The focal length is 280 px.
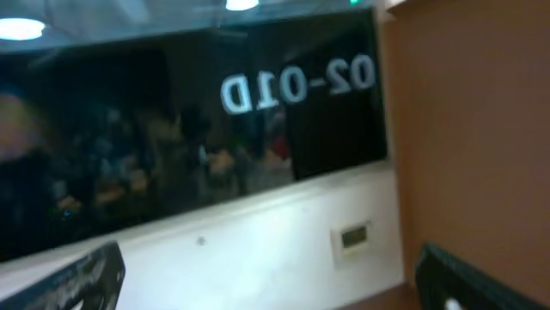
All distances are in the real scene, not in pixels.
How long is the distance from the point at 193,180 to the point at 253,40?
378mm

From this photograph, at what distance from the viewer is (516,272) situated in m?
0.567

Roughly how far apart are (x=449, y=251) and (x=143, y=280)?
2.507 ft

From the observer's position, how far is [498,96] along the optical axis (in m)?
0.539

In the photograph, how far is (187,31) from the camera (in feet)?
2.138

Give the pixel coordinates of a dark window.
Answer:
[172, 155]

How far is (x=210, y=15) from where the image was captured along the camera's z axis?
66.0 centimetres

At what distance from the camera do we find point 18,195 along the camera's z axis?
1.947ft

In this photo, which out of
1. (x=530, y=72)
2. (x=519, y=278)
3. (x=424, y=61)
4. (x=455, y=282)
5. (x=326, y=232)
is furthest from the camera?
(x=326, y=232)

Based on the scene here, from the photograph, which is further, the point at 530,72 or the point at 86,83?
the point at 86,83

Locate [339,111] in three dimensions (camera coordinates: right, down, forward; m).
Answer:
(0.188, -0.118, 0.779)

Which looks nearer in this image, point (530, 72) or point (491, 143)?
point (530, 72)

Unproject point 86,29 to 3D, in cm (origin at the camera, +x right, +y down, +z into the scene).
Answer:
(-40.2, -26.8, 59.6)

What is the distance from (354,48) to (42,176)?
82.3cm

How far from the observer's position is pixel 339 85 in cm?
77.1

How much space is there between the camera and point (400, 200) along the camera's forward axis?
32.71 inches

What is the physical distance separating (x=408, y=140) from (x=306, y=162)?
0.288 m

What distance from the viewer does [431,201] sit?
0.730m
